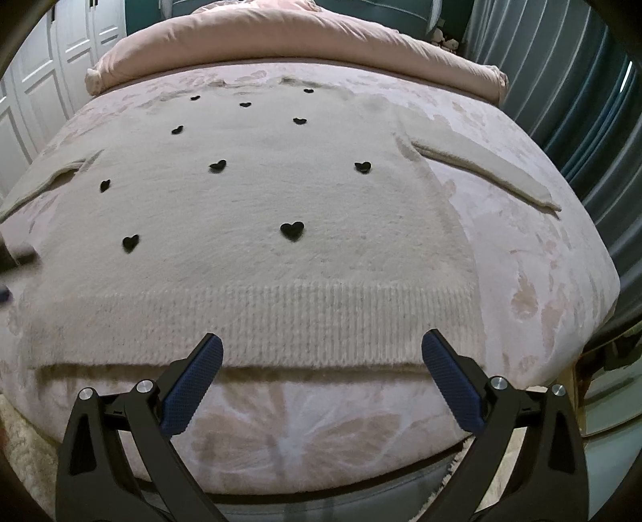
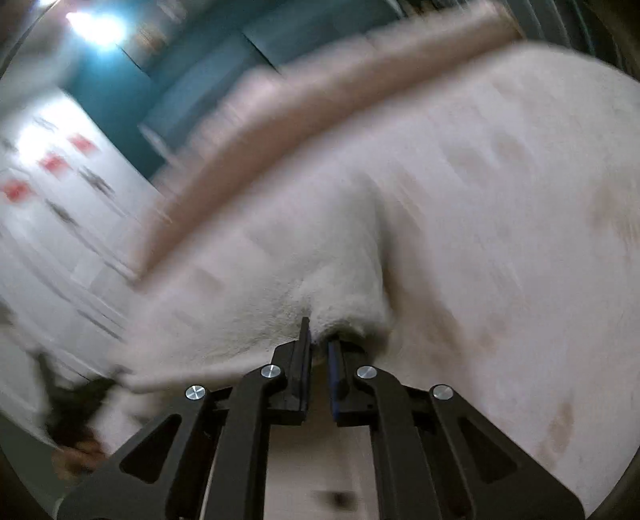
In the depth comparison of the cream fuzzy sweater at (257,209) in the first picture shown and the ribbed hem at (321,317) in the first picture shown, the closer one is the ribbed hem.
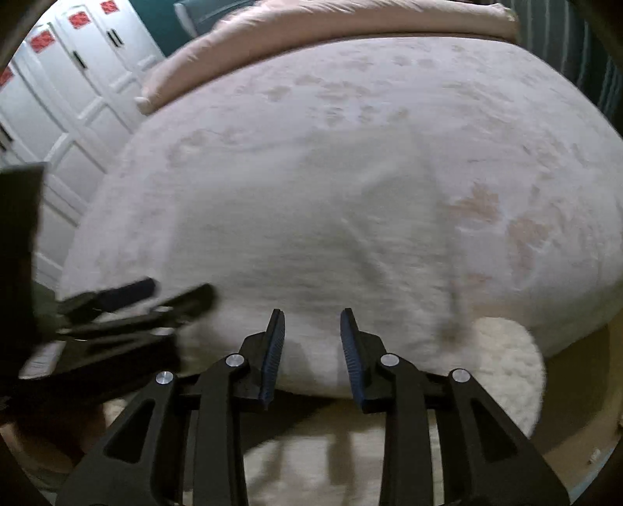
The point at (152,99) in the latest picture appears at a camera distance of 68.3 cm.
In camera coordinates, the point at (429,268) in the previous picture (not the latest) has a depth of 16.2 cm.
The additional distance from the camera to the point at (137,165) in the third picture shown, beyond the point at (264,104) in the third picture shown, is 7.6 cm.
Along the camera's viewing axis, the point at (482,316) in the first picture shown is 19.9 cm out.
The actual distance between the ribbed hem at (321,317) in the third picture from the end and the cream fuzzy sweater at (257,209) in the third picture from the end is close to 12.2 cm.
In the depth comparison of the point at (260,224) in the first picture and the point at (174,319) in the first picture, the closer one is the point at (174,319) in the first picture.
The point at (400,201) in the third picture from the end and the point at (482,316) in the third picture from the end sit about 15.0 cm from each other.
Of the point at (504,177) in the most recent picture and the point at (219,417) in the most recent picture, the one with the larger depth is the point at (504,177) in the most recent picture.
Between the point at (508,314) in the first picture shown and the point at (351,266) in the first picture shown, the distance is 17.9 cm.
